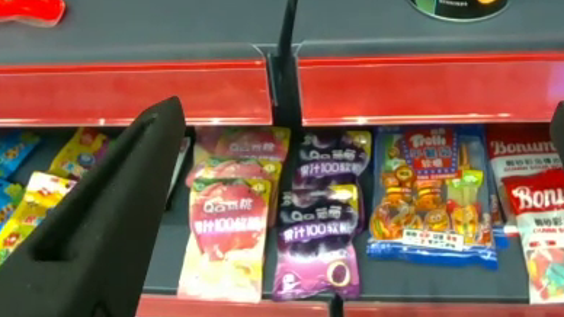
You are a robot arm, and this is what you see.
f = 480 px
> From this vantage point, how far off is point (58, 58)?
31.0 cm
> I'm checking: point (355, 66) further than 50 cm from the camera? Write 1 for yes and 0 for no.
0
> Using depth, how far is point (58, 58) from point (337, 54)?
17.7 cm
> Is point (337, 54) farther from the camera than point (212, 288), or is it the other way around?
point (212, 288)
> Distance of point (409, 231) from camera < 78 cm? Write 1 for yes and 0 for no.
1
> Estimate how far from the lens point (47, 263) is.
8.2 cm
